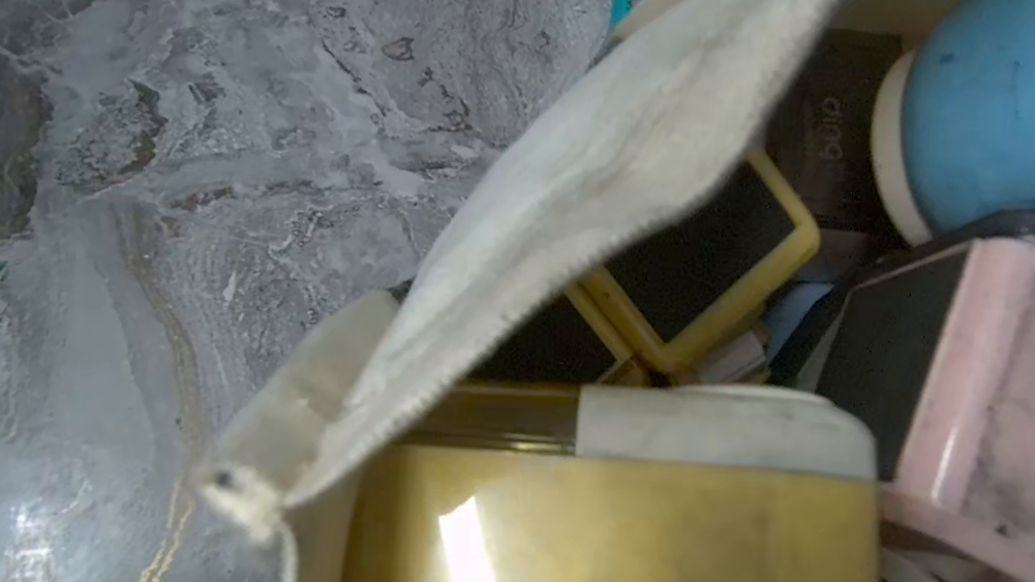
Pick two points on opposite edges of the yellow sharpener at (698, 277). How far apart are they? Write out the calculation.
Real span ≈ 4.8 cm
Edge pixels: (622, 335), (801, 200)
Apparent span = sqrt((801 - 622)^2 + (335 - 200)^2) = 224 px
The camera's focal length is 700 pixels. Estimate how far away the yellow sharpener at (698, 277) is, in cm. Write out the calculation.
Depth = focal length * real span / apparent span = 700 * 4.8 / 224 = 15.0 cm
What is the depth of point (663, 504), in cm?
9.2
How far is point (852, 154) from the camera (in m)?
0.160
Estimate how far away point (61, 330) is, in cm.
23.6
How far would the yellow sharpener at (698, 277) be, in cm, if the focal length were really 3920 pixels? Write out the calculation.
Depth = focal length * real span / apparent span = 3920 * 4.8 / 224 = 84.0 cm
